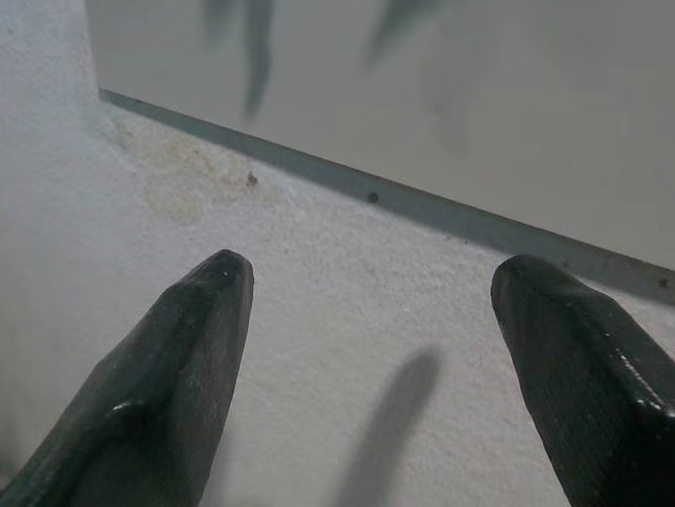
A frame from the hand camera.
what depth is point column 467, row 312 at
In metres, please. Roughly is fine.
Estimated at 0.14 metres.

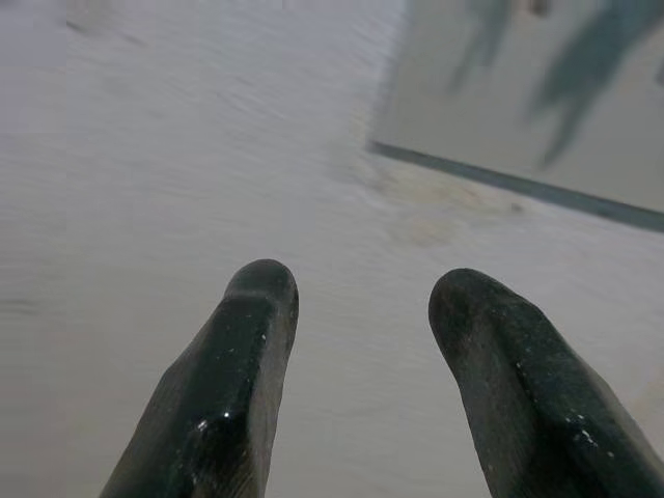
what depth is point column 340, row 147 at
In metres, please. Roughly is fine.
Estimated at 0.23 metres.

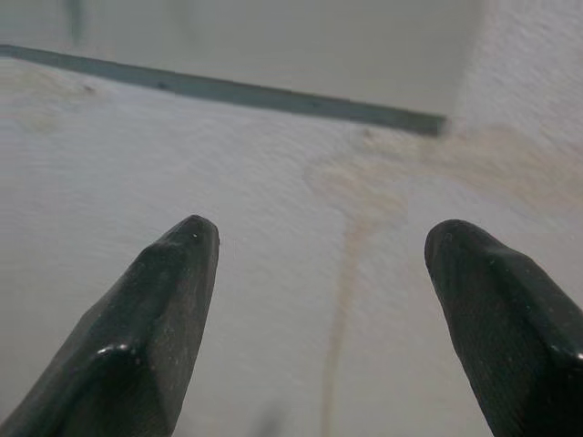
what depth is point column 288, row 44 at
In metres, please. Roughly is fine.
Estimated at 0.17 metres.

